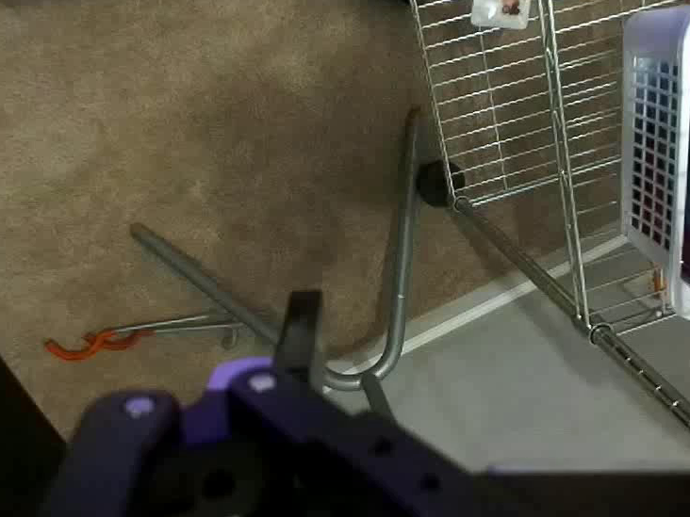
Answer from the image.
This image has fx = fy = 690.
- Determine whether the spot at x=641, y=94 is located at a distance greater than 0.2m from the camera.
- yes
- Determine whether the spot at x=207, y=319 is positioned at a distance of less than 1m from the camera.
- no
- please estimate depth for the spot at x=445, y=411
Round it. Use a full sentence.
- The image puts the spot at x=445, y=411 at a depth of 1.2m.
